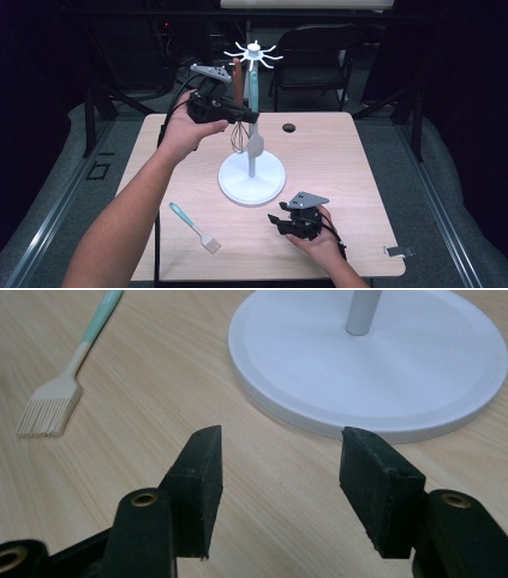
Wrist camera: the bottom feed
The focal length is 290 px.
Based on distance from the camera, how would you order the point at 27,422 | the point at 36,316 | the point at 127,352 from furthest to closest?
the point at 36,316 → the point at 127,352 → the point at 27,422

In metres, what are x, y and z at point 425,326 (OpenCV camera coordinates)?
(0.137, -0.086, 0.231)

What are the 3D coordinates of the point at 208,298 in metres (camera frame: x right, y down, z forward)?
(-0.046, -0.137, 0.295)

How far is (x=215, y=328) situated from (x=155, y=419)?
0.109m

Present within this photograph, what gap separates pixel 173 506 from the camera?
0.072 meters

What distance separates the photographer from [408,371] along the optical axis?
20.3 cm

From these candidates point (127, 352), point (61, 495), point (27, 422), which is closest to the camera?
point (61, 495)

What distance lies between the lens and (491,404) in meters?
0.194

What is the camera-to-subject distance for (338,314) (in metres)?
0.247

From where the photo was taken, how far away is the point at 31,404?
210 millimetres

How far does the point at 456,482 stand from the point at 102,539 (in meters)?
0.177

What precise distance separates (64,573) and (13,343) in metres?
0.297

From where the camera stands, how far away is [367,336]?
8.98 inches

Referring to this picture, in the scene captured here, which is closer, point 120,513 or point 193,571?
point 120,513

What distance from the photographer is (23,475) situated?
183mm

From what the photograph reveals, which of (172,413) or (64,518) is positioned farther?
(172,413)

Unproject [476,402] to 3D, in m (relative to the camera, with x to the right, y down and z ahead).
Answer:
(0.139, -0.020, 0.180)

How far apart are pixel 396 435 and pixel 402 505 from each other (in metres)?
0.115

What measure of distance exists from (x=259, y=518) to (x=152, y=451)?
8.2 centimetres

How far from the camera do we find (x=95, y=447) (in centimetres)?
19.3

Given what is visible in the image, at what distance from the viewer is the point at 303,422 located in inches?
7.33

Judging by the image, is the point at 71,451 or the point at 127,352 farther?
the point at 127,352

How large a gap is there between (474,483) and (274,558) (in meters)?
0.119
